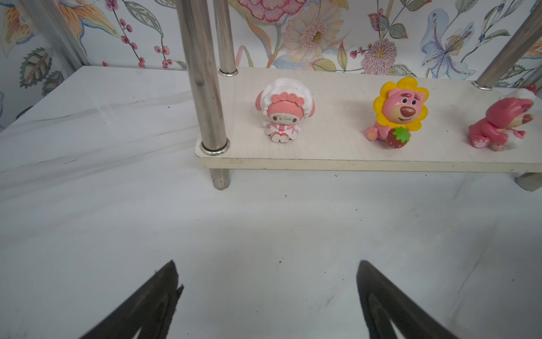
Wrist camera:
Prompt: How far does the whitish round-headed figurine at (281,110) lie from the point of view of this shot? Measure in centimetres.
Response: About 18.1 cm.

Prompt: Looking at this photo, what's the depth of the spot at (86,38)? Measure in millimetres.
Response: 420 mm, roughly.

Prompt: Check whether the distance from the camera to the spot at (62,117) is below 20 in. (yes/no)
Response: yes

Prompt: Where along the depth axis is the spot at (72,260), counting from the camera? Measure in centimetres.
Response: Roughly 18.4 cm from the viewpoint.

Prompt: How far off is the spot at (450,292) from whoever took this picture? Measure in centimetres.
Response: 19.2 cm.

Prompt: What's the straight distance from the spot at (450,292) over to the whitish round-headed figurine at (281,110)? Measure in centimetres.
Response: That's roughly 24.1 cm.

